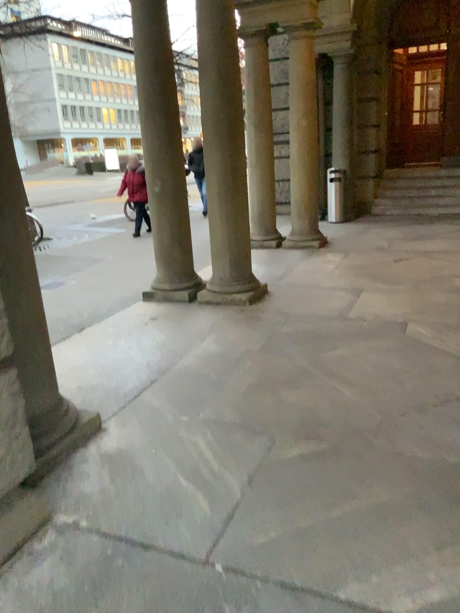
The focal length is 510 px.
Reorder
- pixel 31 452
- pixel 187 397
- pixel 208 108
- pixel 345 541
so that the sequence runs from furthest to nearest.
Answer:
pixel 208 108, pixel 187 397, pixel 31 452, pixel 345 541

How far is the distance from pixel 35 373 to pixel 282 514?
4.61 feet

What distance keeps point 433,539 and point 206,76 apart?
4.16 metres

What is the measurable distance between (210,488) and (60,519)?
0.66 meters

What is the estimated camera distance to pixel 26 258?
8.08ft

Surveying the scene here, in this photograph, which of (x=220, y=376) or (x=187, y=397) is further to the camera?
(x=220, y=376)

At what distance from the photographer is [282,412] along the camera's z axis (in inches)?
115

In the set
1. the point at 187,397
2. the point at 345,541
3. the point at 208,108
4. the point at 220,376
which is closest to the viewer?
the point at 345,541

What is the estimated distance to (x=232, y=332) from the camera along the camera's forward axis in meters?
4.29

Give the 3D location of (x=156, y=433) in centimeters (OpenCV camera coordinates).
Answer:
(-40, 73, 279)

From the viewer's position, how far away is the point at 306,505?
2146 mm

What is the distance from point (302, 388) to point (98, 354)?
1.69 meters

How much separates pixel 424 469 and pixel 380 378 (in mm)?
962

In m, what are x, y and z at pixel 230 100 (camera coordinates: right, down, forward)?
(0.01, -1.84, 4.70)

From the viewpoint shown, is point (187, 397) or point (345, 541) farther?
point (187, 397)

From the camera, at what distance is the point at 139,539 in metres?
2.03

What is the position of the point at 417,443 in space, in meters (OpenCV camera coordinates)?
(0.94, 0.71, 2.53)

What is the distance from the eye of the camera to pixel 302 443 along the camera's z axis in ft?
8.53

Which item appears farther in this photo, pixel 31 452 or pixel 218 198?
pixel 218 198

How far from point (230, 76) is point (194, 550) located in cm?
403

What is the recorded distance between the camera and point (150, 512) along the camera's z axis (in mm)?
2164

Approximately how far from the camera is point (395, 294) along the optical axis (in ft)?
16.1

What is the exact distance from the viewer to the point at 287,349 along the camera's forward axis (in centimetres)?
385
